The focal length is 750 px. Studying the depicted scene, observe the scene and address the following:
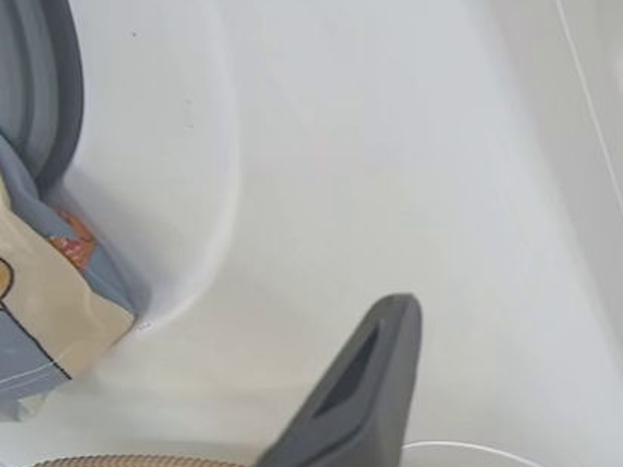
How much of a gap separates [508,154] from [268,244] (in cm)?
11.0

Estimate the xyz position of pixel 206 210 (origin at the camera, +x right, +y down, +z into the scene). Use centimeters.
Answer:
(-3.8, -0.9, 30.7)

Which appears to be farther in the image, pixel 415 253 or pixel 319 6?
pixel 415 253

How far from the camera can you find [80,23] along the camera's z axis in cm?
27.3

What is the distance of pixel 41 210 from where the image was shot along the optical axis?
0.344m

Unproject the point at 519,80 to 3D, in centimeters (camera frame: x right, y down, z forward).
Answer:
(5.6, -4.2, 19.6)

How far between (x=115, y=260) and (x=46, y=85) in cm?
10.2

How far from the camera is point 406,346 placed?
9.5 centimetres

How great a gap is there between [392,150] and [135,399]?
28.0 centimetres

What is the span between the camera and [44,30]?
28.2 cm

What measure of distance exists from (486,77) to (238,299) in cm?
16.8

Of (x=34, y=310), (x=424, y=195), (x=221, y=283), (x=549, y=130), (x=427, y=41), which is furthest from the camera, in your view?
(x=34, y=310)

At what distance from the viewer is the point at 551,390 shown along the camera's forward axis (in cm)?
30.0

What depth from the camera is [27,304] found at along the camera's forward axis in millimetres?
358

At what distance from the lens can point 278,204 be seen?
270 mm

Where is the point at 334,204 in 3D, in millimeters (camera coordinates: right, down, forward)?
(8, -10, 259)

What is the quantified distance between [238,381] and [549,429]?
15.6cm

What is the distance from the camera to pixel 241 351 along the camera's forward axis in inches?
14.41

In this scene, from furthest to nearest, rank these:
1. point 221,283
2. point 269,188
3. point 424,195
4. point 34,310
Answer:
1. point 34,310
2. point 221,283
3. point 269,188
4. point 424,195

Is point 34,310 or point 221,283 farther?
point 34,310

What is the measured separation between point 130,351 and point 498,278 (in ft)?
0.704

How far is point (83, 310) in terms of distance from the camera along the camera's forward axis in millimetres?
371

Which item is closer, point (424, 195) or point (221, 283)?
point (424, 195)
